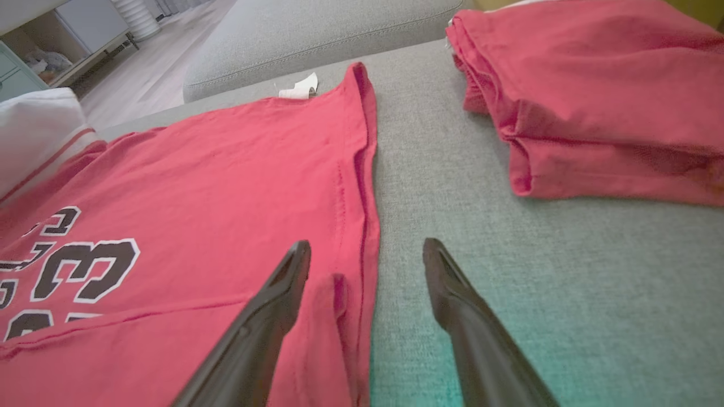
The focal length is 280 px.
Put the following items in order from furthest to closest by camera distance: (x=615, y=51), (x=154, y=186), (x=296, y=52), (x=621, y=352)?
(x=296, y=52), (x=154, y=186), (x=615, y=51), (x=621, y=352)

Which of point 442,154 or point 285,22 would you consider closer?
point 442,154

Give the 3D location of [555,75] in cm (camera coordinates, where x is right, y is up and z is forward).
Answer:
(9.6, 7.5, 13.5)

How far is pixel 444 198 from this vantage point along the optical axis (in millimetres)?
143

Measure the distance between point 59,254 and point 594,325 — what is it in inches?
11.57

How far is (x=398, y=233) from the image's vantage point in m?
0.14

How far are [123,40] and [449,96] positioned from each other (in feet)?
10.91

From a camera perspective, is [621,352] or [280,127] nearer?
[621,352]

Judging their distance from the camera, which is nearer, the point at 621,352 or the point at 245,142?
the point at 621,352

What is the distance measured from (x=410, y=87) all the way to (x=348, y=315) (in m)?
0.18

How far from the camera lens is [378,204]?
0.15 m

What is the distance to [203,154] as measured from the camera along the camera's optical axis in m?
0.20

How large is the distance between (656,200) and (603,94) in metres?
0.05

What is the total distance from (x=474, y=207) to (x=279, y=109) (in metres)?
0.17

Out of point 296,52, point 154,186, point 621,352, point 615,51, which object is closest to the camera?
point 621,352

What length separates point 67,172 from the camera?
0.23 meters

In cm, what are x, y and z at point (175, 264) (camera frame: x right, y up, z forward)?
(-10.1, -2.1, 14.8)

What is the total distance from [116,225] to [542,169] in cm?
24.8

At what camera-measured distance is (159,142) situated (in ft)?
0.74

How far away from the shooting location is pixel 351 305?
11.5 cm

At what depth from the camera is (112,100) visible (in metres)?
1.61

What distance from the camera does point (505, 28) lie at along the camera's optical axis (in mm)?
161

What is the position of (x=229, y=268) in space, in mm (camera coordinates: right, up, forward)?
(-67, -21, 139)
